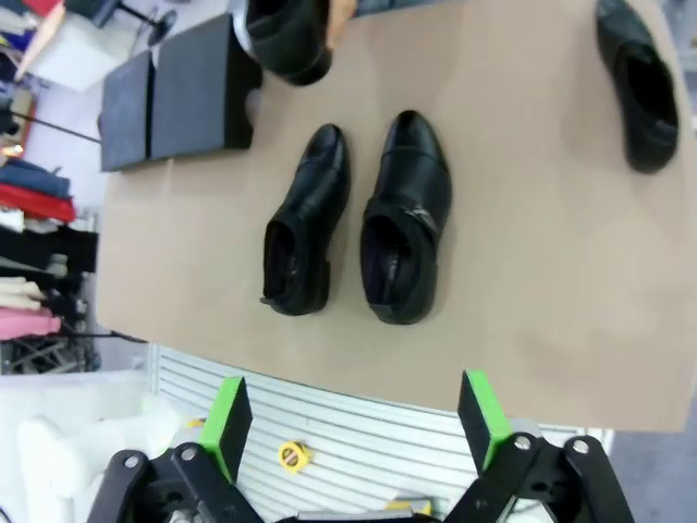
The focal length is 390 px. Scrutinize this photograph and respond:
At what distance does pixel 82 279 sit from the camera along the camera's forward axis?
2.664 m

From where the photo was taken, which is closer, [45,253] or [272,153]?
[272,153]

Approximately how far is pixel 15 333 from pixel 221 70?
1.561m

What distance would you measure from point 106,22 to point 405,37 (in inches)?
115.25

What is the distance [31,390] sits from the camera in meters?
1.347

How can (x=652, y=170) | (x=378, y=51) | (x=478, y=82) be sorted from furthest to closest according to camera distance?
(x=378, y=51) → (x=478, y=82) → (x=652, y=170)

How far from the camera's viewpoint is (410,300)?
1.378 ft

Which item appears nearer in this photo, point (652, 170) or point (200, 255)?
point (652, 170)

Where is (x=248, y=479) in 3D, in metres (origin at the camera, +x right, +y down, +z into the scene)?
(-0.226, 0.466, 0.771)

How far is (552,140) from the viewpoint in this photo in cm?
42.7

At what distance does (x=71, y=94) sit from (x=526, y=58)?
4.948 m

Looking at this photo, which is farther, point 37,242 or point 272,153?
point 37,242

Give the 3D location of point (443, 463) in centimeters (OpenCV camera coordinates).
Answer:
(15.4, 32.0, 58.7)

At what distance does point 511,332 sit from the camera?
1.431ft

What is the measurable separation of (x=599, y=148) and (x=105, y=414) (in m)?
2.228

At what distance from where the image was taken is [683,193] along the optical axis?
344mm

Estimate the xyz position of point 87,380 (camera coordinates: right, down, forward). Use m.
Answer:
(-1.385, 0.584, 1.699)

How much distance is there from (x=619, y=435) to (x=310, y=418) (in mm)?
1072

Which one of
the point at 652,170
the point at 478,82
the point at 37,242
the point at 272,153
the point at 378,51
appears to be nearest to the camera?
the point at 652,170

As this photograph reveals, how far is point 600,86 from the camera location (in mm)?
397

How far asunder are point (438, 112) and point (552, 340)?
328 millimetres

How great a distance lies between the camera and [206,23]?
0.575m

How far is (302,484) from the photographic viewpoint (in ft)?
2.325
